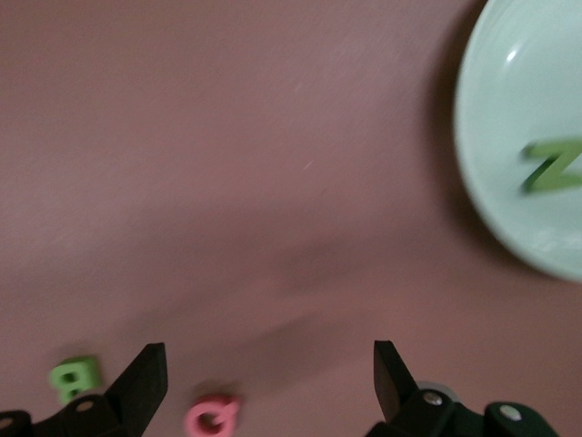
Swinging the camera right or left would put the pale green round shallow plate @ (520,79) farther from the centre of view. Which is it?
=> Left
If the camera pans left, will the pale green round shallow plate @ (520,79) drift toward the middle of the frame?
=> No
